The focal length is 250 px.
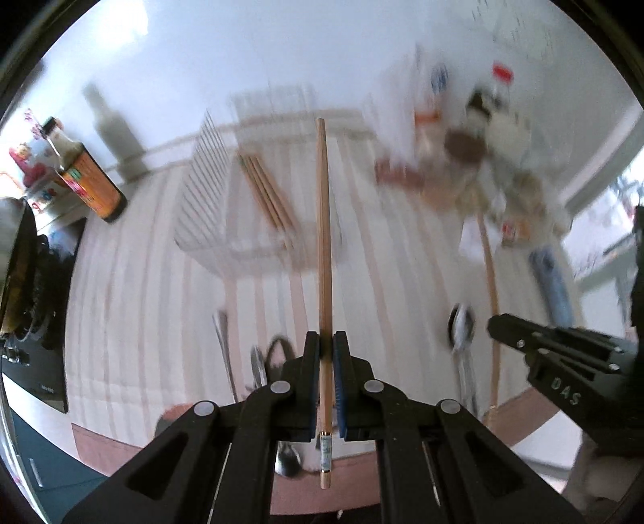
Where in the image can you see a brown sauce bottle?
(91, 177)

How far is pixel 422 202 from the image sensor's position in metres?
0.342

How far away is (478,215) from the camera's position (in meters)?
0.329

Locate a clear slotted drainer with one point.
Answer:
[201,193]

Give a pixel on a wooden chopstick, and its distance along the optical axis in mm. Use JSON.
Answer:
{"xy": [322, 221], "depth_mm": 133}

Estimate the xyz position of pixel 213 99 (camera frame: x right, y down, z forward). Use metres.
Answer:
(-0.167, -0.268, 0.286)

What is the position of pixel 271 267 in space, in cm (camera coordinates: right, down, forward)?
(-6.1, -0.6, 29.8)

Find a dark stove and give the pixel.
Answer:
(56, 362)

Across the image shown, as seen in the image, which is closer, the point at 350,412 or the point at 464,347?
the point at 350,412

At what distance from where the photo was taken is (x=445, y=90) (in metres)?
0.261

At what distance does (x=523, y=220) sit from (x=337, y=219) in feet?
1.152

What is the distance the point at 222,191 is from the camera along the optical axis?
342 millimetres

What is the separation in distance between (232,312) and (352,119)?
1.179ft

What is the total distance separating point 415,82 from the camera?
0.243 metres

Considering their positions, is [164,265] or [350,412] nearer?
[350,412]

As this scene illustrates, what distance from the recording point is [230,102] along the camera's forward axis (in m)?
0.299

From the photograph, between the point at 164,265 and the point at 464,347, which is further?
the point at 164,265

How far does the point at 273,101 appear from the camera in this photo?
31.5cm

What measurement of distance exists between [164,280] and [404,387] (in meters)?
0.338

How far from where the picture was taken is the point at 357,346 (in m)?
0.269

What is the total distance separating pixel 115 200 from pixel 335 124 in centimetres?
41.5

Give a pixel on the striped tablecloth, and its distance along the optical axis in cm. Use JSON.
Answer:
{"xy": [129, 306], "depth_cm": 27.5}

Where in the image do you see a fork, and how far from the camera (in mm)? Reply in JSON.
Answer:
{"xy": [222, 346], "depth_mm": 264}
